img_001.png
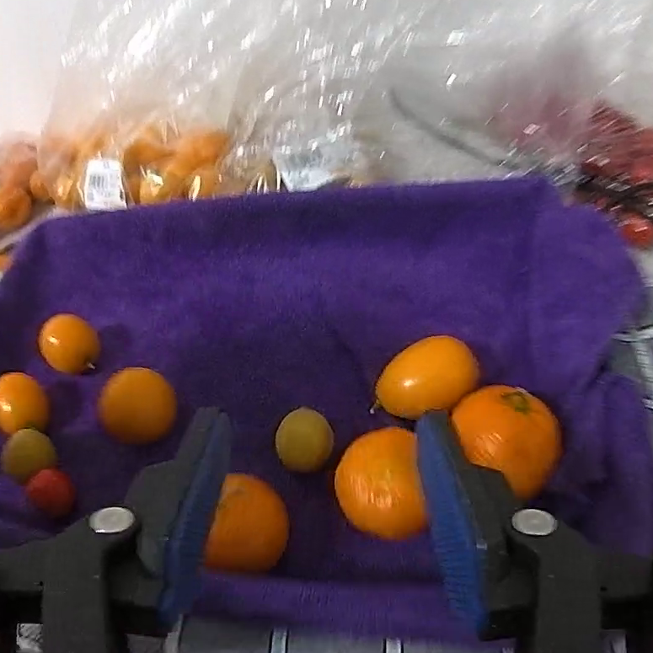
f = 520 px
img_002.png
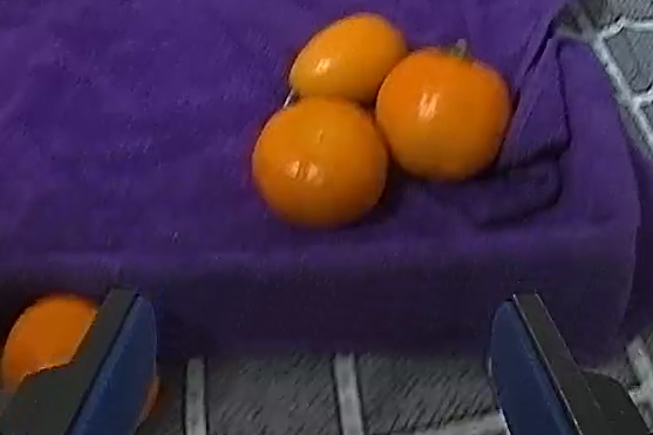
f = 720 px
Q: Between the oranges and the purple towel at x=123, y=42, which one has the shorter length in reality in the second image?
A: the oranges
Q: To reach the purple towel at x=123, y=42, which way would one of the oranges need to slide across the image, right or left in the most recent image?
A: left
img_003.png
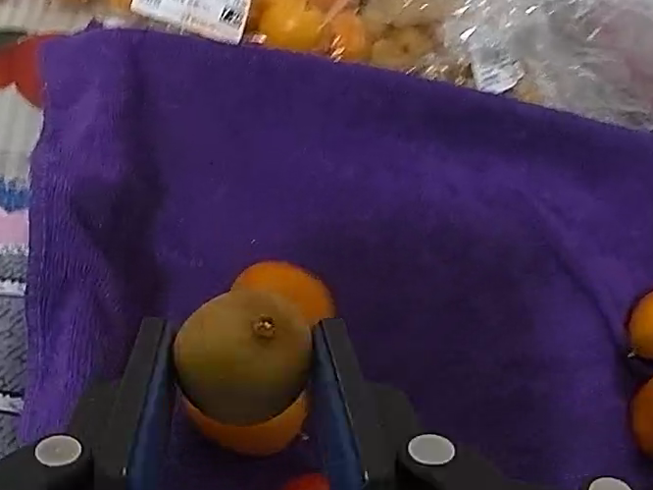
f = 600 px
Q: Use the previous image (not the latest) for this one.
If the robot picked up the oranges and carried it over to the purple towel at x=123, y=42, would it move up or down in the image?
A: up
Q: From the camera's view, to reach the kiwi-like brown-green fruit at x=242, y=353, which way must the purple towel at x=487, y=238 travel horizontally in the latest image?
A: left
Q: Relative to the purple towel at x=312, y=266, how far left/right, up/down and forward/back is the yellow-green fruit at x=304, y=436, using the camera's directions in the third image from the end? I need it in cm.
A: left: 0.2 centimetres; down: 7.0 centimetres; back: 8.9 centimetres
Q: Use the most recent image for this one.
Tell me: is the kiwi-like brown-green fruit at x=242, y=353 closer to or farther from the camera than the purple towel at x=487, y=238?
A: closer
